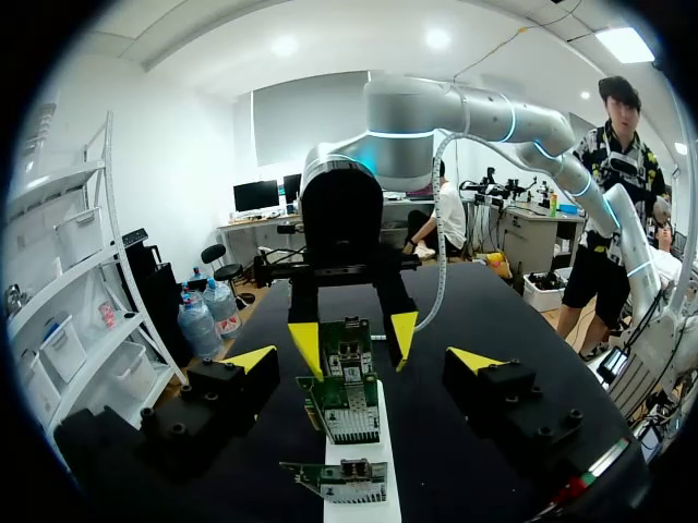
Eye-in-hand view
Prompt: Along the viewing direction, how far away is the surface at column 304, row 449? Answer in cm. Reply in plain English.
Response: The surface at column 304, row 449 lies at roughly 22 centimetres from the camera.

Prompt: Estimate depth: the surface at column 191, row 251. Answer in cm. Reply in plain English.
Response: The surface at column 191, row 251 sits 186 centimetres from the camera.

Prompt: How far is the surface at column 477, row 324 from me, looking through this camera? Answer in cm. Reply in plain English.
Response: The camera is separated from the surface at column 477, row 324 by 42 centimetres.

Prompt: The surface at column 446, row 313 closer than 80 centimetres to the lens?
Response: Yes

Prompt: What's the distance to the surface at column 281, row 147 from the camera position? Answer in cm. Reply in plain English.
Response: The camera's distance to the surface at column 281, row 147 comes out to 261 centimetres.

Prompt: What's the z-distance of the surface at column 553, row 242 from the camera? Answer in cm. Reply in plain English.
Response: Measured from the camera, the surface at column 553, row 242 is 149 centimetres away.

